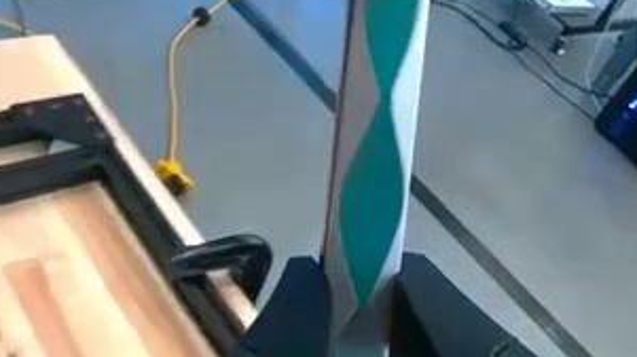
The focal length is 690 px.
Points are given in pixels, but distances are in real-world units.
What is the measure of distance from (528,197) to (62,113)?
6.298 feet

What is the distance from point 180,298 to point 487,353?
0.41m

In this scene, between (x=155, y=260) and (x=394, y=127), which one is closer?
(x=394, y=127)

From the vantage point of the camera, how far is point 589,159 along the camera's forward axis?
2541mm

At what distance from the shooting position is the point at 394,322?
95 mm

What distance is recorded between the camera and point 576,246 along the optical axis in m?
2.13

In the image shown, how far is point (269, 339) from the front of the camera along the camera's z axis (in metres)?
0.08

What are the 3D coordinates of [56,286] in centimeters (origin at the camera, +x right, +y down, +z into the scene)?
(-17.1, 7.0, 44.0)

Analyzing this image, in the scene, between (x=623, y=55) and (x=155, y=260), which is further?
(x=623, y=55)

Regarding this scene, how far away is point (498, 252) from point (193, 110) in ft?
3.18

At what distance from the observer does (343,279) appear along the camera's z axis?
0.10 meters

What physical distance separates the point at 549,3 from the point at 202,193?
2042 mm

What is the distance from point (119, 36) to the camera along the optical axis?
7.066 ft

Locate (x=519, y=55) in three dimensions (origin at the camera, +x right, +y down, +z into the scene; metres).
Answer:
(0.857, -0.526, 2.982)

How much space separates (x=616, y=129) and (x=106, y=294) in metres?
2.57

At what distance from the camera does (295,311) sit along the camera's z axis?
0.275 ft

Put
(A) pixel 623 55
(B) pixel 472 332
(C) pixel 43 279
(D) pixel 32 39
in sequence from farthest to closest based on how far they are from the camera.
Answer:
1. (A) pixel 623 55
2. (D) pixel 32 39
3. (C) pixel 43 279
4. (B) pixel 472 332

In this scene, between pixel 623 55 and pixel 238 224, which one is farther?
pixel 623 55

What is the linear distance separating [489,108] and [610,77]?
656 millimetres

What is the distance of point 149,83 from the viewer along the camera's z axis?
203.0cm

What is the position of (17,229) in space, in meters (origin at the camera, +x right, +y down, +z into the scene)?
(-0.205, 0.035, 0.460)

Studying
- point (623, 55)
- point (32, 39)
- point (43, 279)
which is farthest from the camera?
point (623, 55)

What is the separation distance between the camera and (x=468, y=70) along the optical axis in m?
2.74
